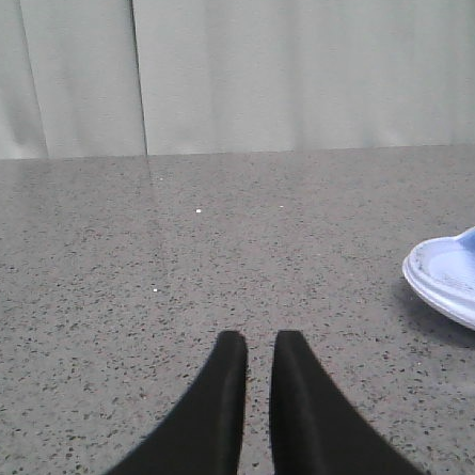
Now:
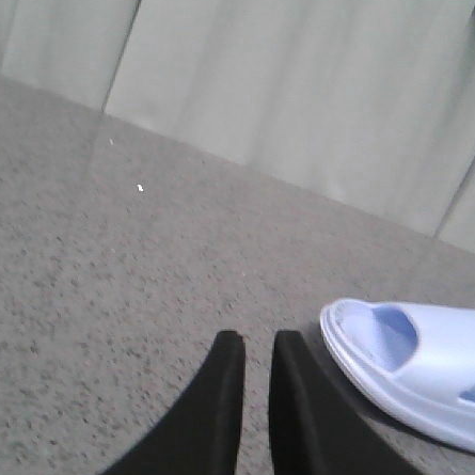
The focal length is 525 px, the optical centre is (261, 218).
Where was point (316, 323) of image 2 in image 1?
[404, 276]
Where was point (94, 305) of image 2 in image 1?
[185, 336]
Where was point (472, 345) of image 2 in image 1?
out of view
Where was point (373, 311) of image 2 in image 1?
[459, 242]
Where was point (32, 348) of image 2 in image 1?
[141, 394]
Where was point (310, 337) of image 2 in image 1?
[405, 291]
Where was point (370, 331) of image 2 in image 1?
[464, 263]
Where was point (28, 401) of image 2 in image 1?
hidden
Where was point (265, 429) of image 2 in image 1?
[382, 398]
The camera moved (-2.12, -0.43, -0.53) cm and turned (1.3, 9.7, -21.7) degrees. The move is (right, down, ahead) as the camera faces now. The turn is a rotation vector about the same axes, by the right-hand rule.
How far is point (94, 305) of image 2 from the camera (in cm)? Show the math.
In image 1: (185, 336)
Lens distortion: small
With the camera's turn undone = (185, 336) rotated by (-1.3, -9.7, 21.7) degrees = (49, 298)
Shift in x = 49 - 94 = -45 px
Pixels from centre = 49 - 261 = -212 px
Depth = (focal length · move right - pixels from centre · move ahead) / shift = (525 · (-2.12) - (-212) · (-0.53)) / (-45) = (-1113 - 112.36) / (-45) = -1225.36 / (-45) = 27.2 cm
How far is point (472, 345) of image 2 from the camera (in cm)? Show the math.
In image 1: out of view, so can't triangulate
Estimated depth ≈ 29.1 cm
